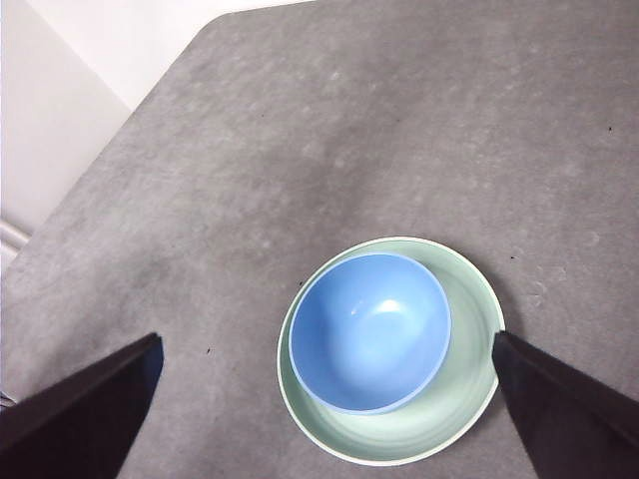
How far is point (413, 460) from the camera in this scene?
33.5 centimetres

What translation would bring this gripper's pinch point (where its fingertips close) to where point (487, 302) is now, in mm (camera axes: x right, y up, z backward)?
(132, -25, -253)

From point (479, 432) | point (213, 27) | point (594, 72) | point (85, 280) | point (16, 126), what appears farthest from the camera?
point (16, 126)

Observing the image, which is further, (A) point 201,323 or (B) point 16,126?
(B) point 16,126

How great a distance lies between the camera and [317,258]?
499mm

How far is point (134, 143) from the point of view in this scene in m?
0.829

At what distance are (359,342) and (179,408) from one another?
0.659 ft

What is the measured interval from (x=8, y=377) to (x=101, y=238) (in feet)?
0.733

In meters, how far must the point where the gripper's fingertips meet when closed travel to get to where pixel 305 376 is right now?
0.263

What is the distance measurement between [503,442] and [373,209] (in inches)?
10.43

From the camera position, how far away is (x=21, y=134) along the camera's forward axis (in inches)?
53.10

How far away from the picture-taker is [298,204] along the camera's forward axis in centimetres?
56.1

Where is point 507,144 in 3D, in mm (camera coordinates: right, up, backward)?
(193, 101, -484)

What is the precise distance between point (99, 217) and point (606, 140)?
70.6cm

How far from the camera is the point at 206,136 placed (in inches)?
29.20

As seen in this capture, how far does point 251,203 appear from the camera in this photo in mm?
598

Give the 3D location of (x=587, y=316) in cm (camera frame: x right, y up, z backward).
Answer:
(20.4, -6.2, -35.6)

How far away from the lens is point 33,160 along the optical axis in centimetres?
139.3

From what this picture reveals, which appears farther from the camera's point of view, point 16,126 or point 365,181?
point 16,126

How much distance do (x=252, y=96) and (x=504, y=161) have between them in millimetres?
448

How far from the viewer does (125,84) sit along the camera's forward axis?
145.6 centimetres

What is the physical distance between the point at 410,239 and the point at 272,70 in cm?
48.1

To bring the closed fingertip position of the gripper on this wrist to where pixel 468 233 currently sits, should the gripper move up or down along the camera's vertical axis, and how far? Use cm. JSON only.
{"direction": "up", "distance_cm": 3.5}

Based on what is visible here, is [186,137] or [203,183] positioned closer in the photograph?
[203,183]

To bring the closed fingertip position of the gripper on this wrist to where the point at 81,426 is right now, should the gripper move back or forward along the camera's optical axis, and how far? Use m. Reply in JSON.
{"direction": "back", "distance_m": 0.034}

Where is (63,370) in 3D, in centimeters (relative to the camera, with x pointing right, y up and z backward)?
(-32.9, -16.6, -56.3)

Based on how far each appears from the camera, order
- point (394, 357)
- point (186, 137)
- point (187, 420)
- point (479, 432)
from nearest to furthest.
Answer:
point (479, 432) → point (394, 357) → point (187, 420) → point (186, 137)
